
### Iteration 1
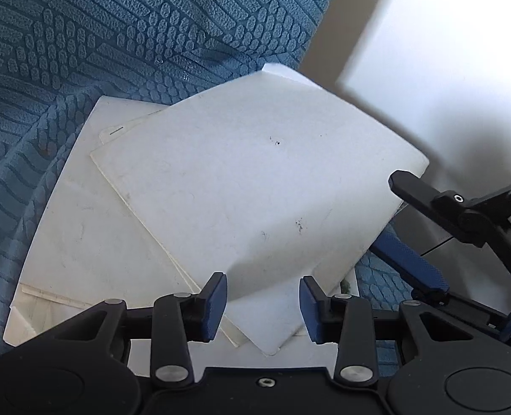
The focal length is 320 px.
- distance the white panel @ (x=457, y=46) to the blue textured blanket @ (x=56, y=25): 361 millimeters.
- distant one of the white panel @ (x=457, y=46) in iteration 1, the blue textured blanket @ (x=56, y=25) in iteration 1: The white panel.

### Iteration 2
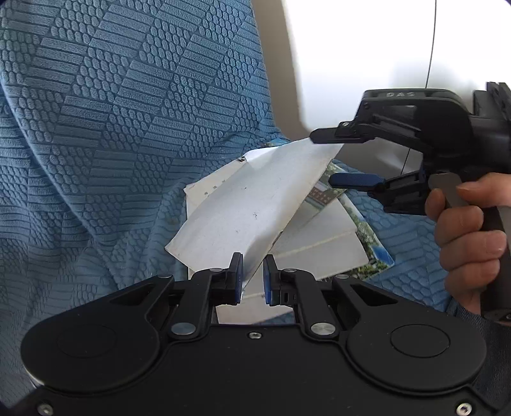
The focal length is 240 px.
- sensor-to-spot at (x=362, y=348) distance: 48 millimeters.
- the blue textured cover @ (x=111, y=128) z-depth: 269 millimeters.
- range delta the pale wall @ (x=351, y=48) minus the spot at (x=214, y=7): 41 millimeters.
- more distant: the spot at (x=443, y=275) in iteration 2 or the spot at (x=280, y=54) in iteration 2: The spot at (x=280, y=54) in iteration 2.

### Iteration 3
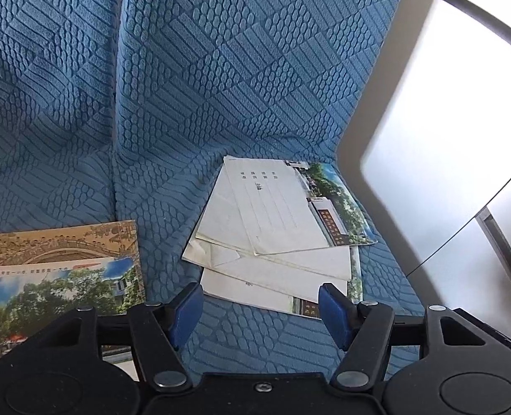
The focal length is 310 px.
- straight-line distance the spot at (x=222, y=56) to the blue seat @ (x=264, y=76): 70 millimeters.

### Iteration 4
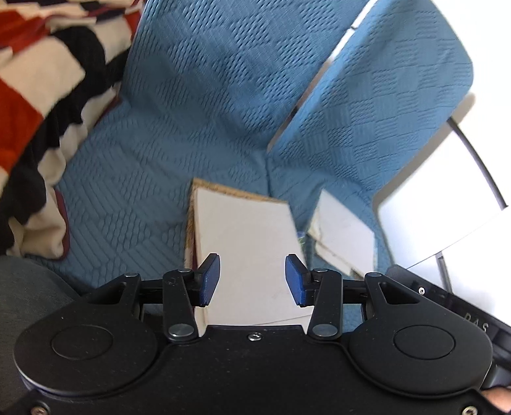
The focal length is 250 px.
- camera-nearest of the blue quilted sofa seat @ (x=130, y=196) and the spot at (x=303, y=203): The blue quilted sofa seat @ (x=130, y=196).

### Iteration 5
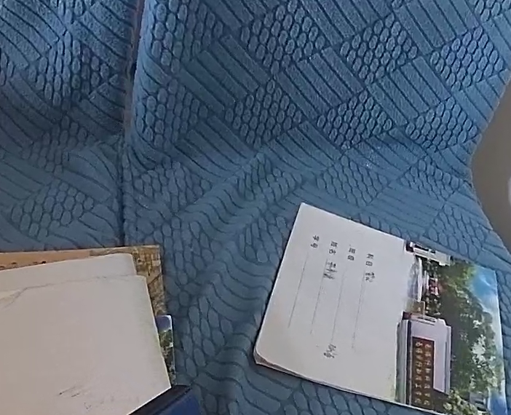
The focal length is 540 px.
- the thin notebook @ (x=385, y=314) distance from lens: 426 millimeters.

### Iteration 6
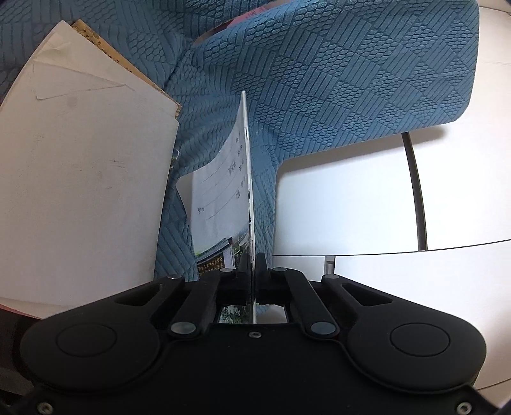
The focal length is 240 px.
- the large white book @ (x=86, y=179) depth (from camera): 155 millimeters.
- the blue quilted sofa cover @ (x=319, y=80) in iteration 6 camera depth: 389 millimeters.
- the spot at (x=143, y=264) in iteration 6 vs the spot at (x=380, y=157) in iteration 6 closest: The spot at (x=143, y=264) in iteration 6.
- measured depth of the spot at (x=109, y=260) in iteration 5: 364 millimeters.
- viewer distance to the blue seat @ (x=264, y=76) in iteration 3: 408 millimeters.
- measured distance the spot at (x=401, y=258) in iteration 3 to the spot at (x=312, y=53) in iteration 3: 405 millimeters.
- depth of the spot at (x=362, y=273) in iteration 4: 512 millimeters.
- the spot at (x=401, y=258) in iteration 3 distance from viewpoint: 551 millimeters.
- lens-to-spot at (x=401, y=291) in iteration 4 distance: 80 millimeters.
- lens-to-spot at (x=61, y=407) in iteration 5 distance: 280 millimeters.
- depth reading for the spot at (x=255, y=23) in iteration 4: 356 millimeters.
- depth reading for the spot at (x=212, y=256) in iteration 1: 185 millimeters.
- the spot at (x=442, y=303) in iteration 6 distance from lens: 393 millimeters.
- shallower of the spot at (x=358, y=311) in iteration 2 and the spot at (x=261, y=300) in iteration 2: The spot at (x=358, y=311) in iteration 2.
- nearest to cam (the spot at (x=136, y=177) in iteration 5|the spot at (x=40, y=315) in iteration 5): The spot at (x=40, y=315) in iteration 5.
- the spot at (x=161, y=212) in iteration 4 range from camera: 365 millimeters.
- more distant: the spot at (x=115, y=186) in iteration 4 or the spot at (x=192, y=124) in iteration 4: The spot at (x=192, y=124) in iteration 4.
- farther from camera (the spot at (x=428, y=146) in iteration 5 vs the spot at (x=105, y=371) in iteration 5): The spot at (x=428, y=146) in iteration 5.
